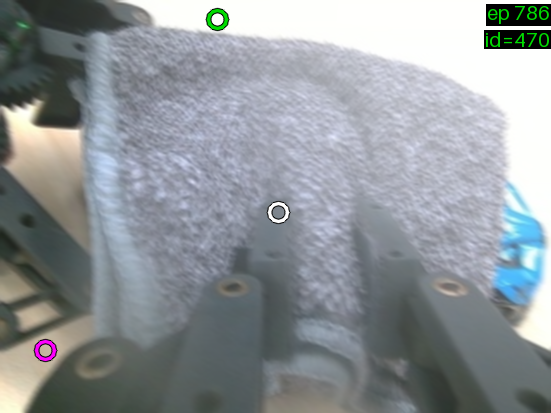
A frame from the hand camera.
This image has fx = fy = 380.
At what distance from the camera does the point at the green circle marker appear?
233 mm
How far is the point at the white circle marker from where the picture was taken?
83 mm
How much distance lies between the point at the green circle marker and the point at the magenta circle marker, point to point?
200 mm
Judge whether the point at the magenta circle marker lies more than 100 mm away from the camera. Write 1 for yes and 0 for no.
1
